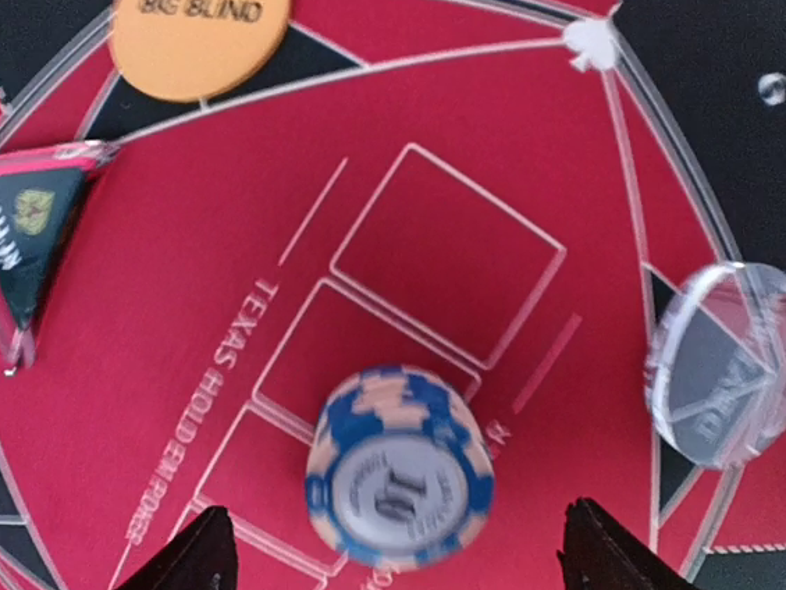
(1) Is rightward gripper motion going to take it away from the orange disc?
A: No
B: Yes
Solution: B
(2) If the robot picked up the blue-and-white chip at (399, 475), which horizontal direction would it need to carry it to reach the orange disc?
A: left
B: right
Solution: A
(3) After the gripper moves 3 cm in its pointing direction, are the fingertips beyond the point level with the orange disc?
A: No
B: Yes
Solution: A
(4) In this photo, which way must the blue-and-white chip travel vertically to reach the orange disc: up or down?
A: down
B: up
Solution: B
